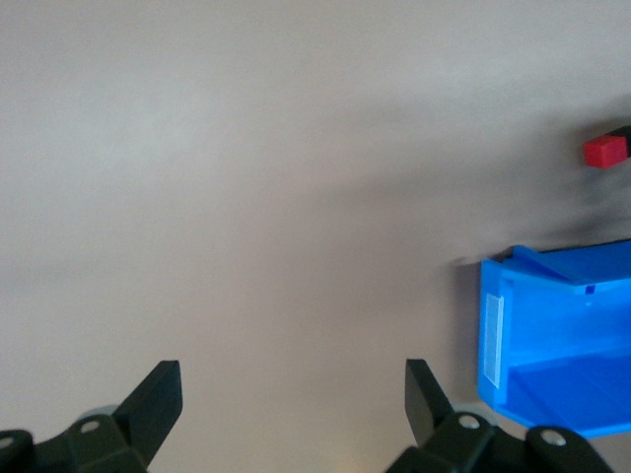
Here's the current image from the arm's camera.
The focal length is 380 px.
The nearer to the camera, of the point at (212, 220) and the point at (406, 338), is the point at (212, 220).
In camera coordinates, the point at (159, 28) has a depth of 18.7 inches.
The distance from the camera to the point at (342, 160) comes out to 21.4 inches.
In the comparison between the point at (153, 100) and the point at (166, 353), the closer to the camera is the point at (153, 100).
